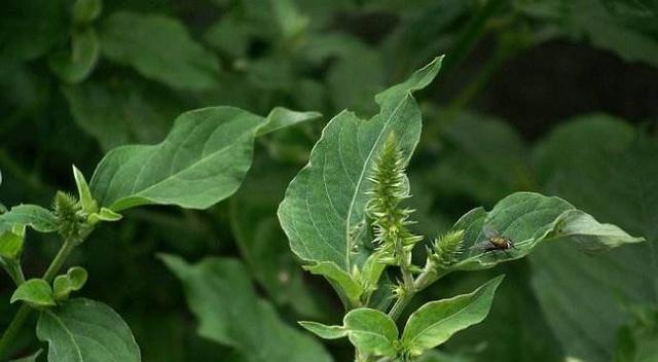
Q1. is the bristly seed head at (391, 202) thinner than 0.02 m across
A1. yes

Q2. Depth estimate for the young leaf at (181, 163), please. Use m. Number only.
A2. 0.337

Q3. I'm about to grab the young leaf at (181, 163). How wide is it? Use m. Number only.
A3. 0.019

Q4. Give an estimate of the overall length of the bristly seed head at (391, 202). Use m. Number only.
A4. 0.022

